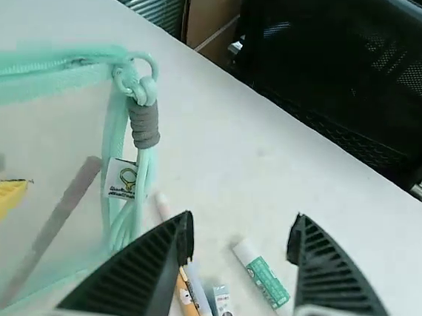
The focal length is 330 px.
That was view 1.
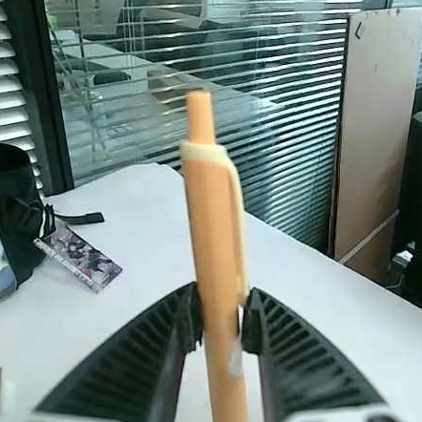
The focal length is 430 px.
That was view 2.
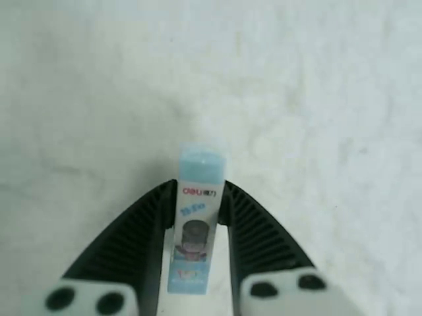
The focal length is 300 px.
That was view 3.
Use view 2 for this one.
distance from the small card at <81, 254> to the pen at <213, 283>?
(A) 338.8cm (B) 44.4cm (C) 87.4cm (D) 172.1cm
B
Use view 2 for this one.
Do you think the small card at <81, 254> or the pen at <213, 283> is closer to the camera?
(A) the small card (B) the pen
B
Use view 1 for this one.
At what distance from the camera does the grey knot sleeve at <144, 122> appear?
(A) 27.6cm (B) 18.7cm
B
